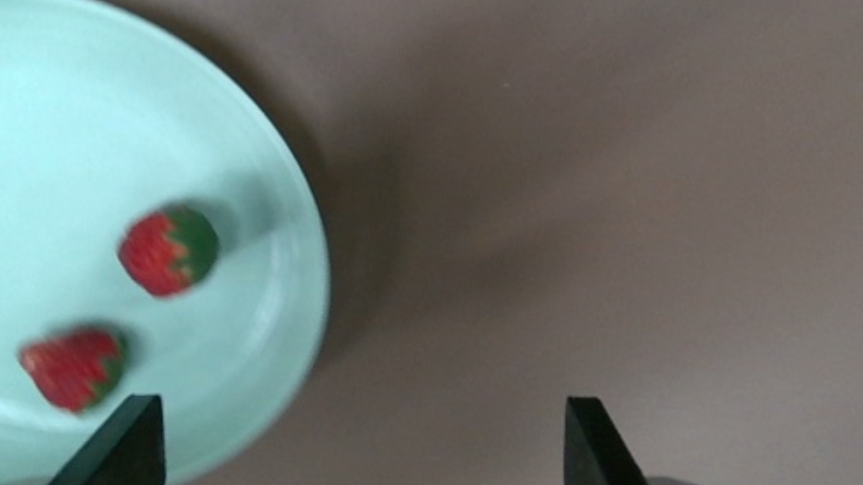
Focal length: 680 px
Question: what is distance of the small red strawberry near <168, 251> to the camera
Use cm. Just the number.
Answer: 22.8

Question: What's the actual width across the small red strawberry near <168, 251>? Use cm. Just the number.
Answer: 3.1

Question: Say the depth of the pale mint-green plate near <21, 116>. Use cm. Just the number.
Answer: 23.3

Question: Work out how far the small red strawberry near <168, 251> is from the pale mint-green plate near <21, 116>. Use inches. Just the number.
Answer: 2.8

